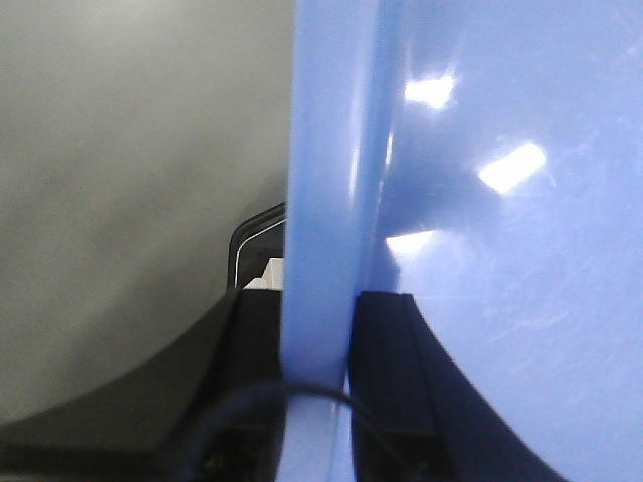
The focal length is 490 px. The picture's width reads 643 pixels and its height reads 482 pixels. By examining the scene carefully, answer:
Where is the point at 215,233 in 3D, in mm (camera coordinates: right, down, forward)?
(-205, 33, 1075)

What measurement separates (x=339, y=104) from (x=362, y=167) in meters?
0.013

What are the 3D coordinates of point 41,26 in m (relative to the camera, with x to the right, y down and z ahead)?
(-0.527, -0.377, 0.982)

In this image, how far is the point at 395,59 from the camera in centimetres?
13.0

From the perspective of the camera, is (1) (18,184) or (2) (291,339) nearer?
(2) (291,339)

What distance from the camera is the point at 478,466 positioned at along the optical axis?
0.060 meters

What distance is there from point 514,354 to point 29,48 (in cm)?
109.6

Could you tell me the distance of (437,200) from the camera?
136 millimetres

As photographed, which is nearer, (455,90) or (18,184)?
(455,90)

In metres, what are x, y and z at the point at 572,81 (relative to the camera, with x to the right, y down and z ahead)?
(0.066, -0.034, 0.126)

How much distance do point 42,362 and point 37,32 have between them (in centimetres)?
65.9

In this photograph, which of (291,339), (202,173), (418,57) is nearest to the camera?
(291,339)

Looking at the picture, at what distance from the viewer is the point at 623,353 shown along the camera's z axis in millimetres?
162

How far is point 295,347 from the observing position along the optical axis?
0.285 feet

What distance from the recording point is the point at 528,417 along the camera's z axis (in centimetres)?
17.0

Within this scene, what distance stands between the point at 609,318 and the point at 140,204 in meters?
0.991

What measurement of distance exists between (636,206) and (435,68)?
74 millimetres

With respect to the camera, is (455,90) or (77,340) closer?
(455,90)

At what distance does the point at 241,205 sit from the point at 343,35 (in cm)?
93.6

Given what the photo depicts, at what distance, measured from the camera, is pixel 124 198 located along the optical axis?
97.8cm

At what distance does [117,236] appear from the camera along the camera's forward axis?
3.069 ft

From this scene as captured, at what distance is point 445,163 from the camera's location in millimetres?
132

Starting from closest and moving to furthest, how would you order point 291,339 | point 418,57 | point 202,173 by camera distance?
point 291,339
point 418,57
point 202,173
